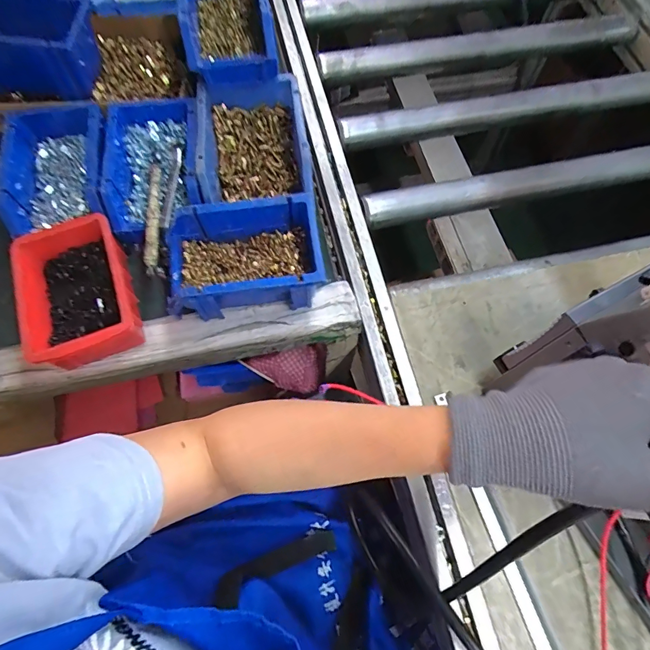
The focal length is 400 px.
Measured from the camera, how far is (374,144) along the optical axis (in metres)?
0.649

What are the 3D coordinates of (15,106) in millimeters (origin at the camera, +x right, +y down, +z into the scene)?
(-378, -267, 494)

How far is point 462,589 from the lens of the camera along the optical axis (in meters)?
0.339

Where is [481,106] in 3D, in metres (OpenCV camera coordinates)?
(0.240, -0.334, 0.618)

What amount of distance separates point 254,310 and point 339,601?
0.369 meters

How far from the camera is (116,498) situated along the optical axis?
0.228 metres

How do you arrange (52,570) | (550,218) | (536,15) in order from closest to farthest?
(52,570), (550,218), (536,15)

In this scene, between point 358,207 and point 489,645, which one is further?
point 358,207

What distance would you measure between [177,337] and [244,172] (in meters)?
0.215

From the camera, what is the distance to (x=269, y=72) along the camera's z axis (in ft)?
1.599

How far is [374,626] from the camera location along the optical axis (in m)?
0.442

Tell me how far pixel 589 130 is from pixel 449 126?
852mm

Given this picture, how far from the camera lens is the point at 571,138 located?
4.021 ft

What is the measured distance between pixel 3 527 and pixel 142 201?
1.247ft

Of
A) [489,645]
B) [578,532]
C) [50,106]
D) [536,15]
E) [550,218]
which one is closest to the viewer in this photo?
[489,645]

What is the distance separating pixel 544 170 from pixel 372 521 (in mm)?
542

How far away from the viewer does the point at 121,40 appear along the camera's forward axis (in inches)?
22.02

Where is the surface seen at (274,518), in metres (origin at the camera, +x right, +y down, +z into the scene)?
(-0.061, 0.234, 0.489)

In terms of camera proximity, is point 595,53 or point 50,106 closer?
point 50,106

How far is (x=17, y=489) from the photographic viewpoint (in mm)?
202

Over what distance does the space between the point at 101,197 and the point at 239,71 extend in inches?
8.57

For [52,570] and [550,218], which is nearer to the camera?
[52,570]

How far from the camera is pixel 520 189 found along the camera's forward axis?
57.8 cm
